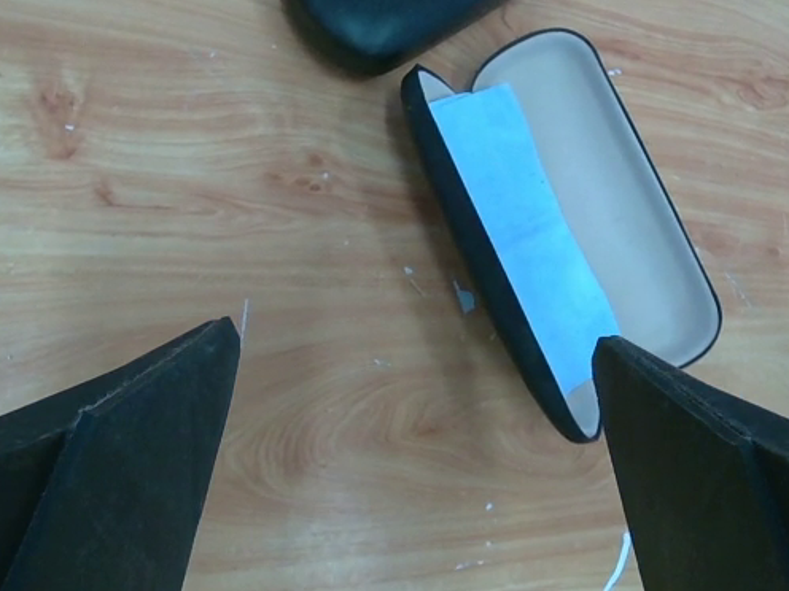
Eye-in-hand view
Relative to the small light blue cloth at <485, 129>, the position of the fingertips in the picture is lower.
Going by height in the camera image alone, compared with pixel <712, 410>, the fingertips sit higher.
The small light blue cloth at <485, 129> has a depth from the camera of 10 inches.
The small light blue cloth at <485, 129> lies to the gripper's right.
